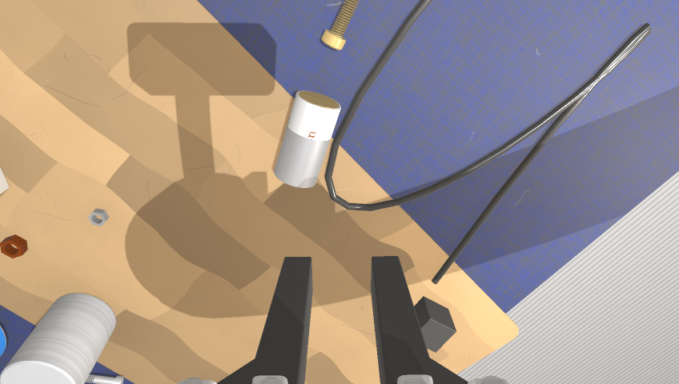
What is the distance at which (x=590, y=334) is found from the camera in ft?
4.303

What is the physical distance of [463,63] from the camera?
10.30 inches

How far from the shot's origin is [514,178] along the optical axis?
0.955ft

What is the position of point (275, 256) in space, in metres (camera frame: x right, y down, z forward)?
(-0.044, 0.045, 0.317)

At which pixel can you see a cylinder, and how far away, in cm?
(63,343), 28.6 cm

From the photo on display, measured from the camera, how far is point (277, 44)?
9.94 inches

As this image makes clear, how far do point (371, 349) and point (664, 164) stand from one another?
0.243 metres

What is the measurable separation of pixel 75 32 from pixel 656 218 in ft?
4.246

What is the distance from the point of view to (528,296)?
1.235m

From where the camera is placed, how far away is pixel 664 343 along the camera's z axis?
1.341m

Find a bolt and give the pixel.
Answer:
(340, 26)

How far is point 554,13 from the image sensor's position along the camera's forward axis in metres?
0.251

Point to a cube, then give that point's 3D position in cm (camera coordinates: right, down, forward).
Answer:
(434, 323), at (6.6, 9.2, 31.9)

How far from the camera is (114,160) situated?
27.9cm

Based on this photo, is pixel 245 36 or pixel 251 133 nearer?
pixel 245 36

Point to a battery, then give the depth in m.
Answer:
(307, 138), 0.250 m

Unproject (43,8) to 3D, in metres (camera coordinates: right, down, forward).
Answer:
(-0.154, -0.096, 0.238)

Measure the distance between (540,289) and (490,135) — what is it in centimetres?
108.3

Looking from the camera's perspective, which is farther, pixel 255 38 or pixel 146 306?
pixel 146 306

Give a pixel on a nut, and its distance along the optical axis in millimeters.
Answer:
(11, 250), 302 millimeters

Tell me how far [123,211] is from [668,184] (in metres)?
1.220

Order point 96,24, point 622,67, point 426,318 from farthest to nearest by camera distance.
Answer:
point 426,318 > point 622,67 > point 96,24
